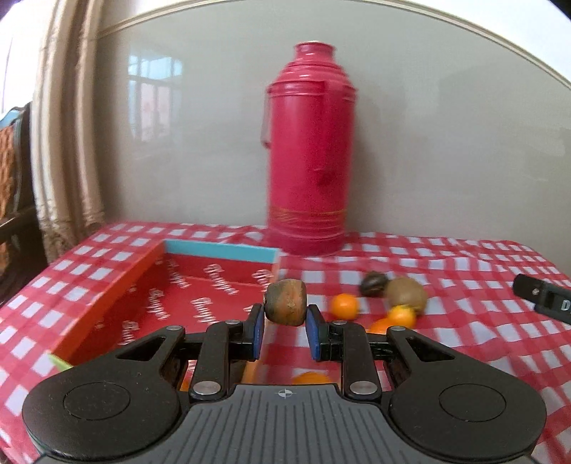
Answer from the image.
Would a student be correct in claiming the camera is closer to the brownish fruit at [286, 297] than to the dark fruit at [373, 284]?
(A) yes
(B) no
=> (A)
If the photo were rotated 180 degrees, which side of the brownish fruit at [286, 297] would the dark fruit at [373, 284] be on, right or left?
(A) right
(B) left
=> (B)
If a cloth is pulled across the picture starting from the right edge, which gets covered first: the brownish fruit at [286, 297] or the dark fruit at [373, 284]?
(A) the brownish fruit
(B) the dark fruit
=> (B)
